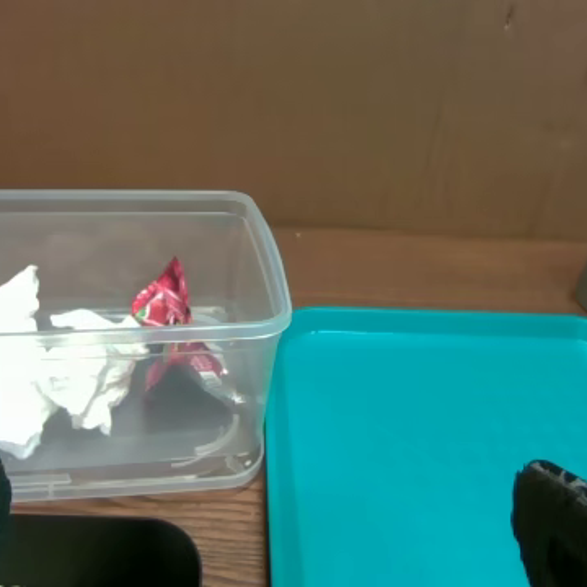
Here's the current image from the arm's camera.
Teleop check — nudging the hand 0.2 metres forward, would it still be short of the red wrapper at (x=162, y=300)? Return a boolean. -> True
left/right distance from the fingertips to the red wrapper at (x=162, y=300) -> Left by 0.077 metres
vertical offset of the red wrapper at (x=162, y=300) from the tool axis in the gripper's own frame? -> Down by 0.106 metres
